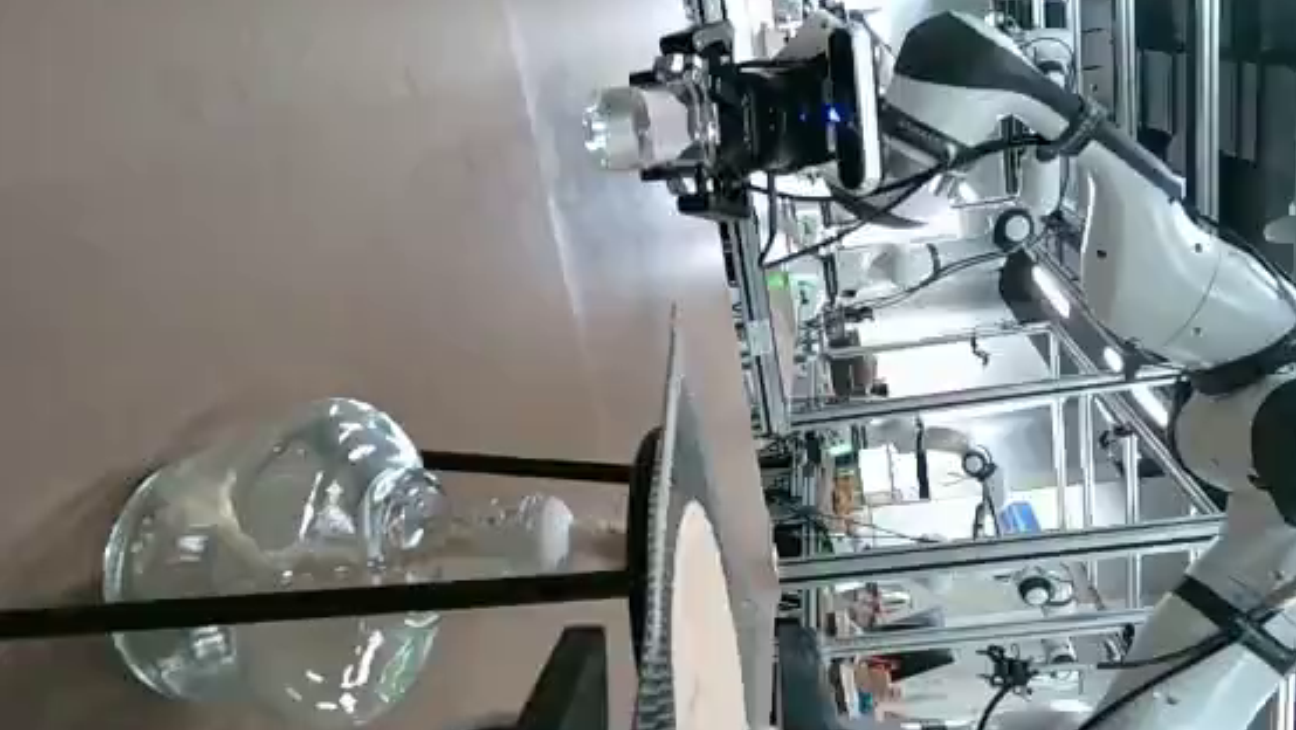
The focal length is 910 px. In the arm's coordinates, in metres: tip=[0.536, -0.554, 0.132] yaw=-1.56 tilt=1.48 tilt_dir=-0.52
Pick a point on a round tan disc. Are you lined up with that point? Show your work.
Round tan disc: pixel (712, 679)
Spot straight below the gripper: (638, 678)
Error right in the picture ≈ 0.050 m
Error up in the picture ≈ 0.033 m
Picture right, in the arm's axes = (cos(yaw), sin(yaw)) = (cos(-1.56), sin(-1.56)) = (0.011, -1.000)
Picture up, in the arm's axes = (-sin(yaw), cos(yaw)) = (1.000, 0.011)
Move = error right × picture right + error up × picture up = 0.050 × (0.011, -1.000) + 0.033 × (1.000, 0.011) = (0.034, -0.050) m
Target = tip + move = (0.536, -0.554) + (0.034, -0.050) = (0.570, -0.604) m
Length of the move = √(0.034² + (-0.050)²) = 0.060 m
Lined up (within 0.02 m)? 0.060 ≥ 0.02, so no
